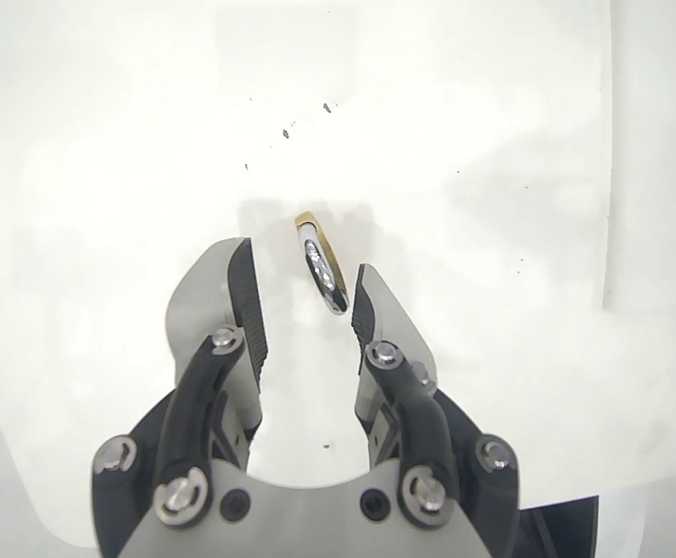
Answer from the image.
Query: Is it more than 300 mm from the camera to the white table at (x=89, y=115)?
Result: nope
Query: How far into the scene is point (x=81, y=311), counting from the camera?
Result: Depth: 177 mm.
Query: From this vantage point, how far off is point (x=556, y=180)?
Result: I'd say 178 mm.
